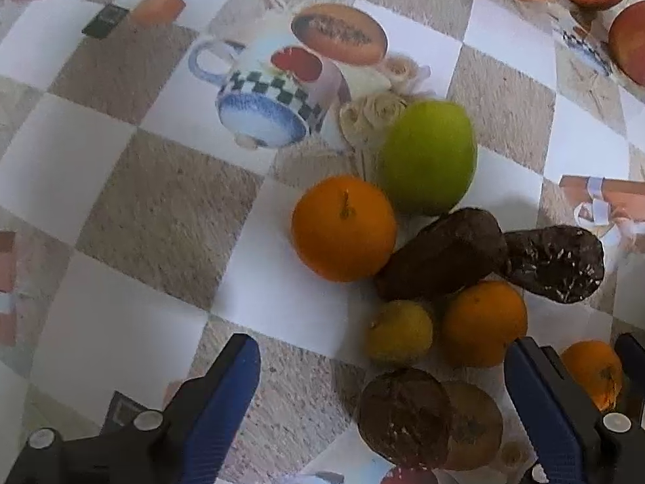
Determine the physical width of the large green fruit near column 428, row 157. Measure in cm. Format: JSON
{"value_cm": 4.1}
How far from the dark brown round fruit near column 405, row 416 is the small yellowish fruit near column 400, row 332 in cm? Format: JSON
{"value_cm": 3.1}
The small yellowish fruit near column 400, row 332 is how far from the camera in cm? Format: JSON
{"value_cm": 14.1}
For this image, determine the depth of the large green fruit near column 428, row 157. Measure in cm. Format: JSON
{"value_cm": 15.4}
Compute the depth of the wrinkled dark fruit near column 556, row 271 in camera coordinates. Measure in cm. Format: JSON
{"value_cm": 16.8}
